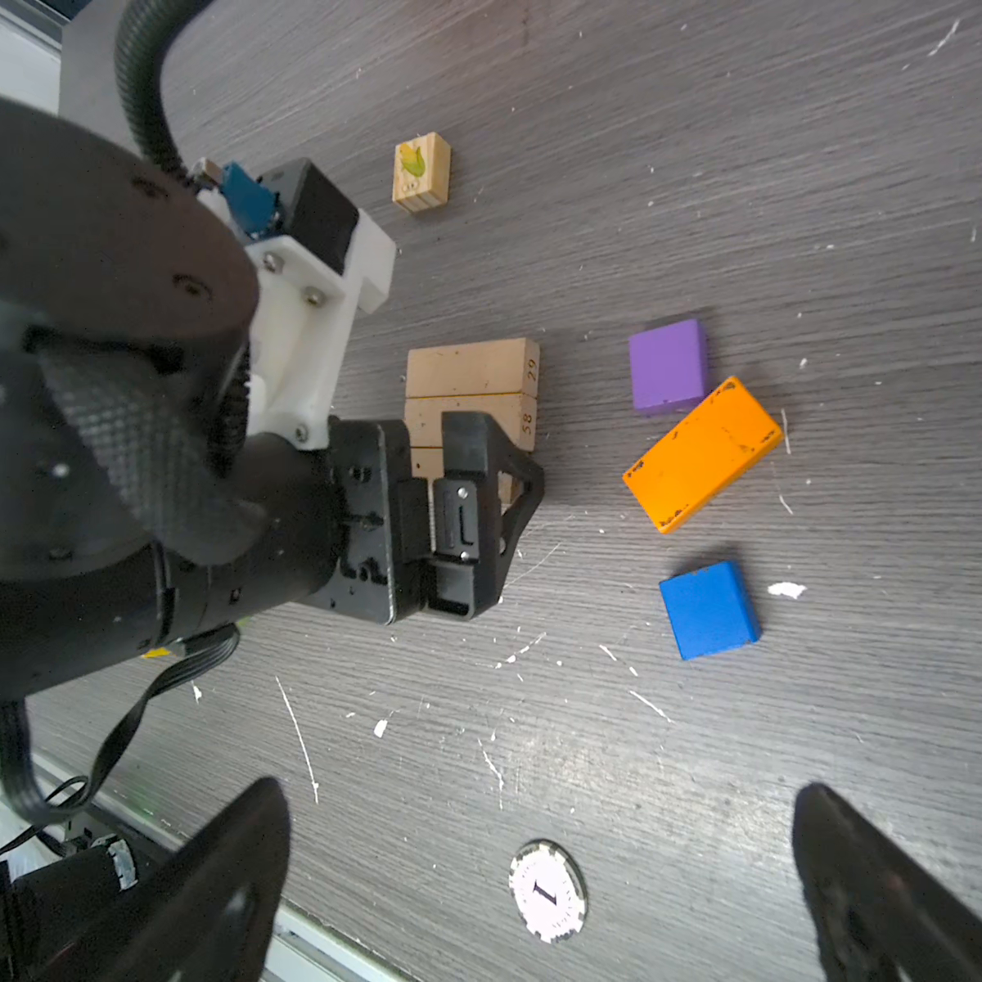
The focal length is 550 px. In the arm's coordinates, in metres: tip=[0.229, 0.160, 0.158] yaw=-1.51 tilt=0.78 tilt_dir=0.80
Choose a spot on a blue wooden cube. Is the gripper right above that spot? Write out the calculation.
Blue wooden cube: at (710, 608)
Where the gripper would land: (741, 660)
Error right in the picture ≈ -0.008 m
Error up in the picture ≈ 0.021 m
Picture right, in the arm's axes = (cos(yaw), sin(yaw)) = (cos(-1.51), sin(-1.51)) = (0.061, -0.998)
Picture up, in the arm's axes = (-sin(yaw), cos(yaw)) = (0.998, 0.061)
Move = error right × picture right + error up × picture up = -0.008 × (0.061, -0.998) + 0.021 × (0.998, 0.061) = (0.020, 0.009) m
Target = tip + move = (0.229, 0.160) + (0.020, 0.009) = (0.249, 0.169) m
Distance to move = √(0.020² + 0.009²) = 0.022 m
Lined up (within 0.02 m)? 0.022 ≥ 0.02, so no
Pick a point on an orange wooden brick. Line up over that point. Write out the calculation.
Orange wooden brick: at (704, 455)
Where the gripper would land: (741, 660)
Error right in the picture ≈ -0.008 m
Error up in the picture ≈ 0.076 m
Picture right, in the arm's axes = (cos(yaw), sin(yaw)) = (cos(-1.51), sin(-1.51)) = (0.061, -0.998)
Picture up, in the arm's axes = (-sin(yaw), cos(yaw)) = (0.998, 0.061)
Move = error right × picture right + error up × picture up = -0.008 × (0.061, -0.998) + 0.076 × (0.998, 0.061) = (0.075, 0.013) m
Target = tip + move = (0.229, 0.160) + (0.075, 0.013) = (0.304, 0.173) m
Distance to move = √(0.075² + 0.013²) = 0.076 m
Already lined up (within 0.02 m)? 0.076 ≥ 0.02, so no
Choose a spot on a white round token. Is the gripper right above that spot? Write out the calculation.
White round token: at (547, 889)
Where the gripper would land: (741, 660)
Error right in the picture ≈ -0.088 m
Error up in the picture ≈ -0.104 m
Picture right, in the arm's axes = (cos(yaw), sin(yaw)) = (cos(-1.51), sin(-1.51)) = (0.061, -0.998)
Picture up, in the arm's axes = (-sin(yaw), cos(yaw)) = (0.998, 0.061)
Move = error right × picture right + error up × picture up = -0.088 × (0.061, -0.998) + (-0.104) × (0.998, 0.061) = (-0.109, 0.081) m
Target = tip + move = (0.229, 0.160) + (-0.109, 0.081) = (0.120, 0.241) m
Distance to move = √((-0.109)² + 0.081²) = 0.136 m
Lined up (within 0.02 m)? 0.136 ≥ 0.02, so no
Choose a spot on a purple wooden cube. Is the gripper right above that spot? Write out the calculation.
Purple wooden cube: at (669, 365)
Where the gripper would land: (741, 660)
Error right in the picture ≈ -0.020 m
Error up in the picture ≈ 0.111 m
Picture right, in the arm's axes = (cos(yaw), sin(yaw)) = (cos(-1.51), sin(-1.51)) = (0.061, -0.998)
Picture up, in the arm's axes = (-sin(yaw), cos(yaw)) = (0.998, 0.061)
Move = error right × picture right + error up × picture up = -0.020 × (0.061, -0.998) + 0.111 × (0.998, 0.061) = (0.110, 0.027) m
Target = tip + move = (0.229, 0.160) + (0.110, 0.027) = (0.339, 0.187) m
Distance to move = √(0.110² + 0.027²) = 0.113 m
Lined up (within 0.02 m)? 0.113 ≥ 0.02, so no
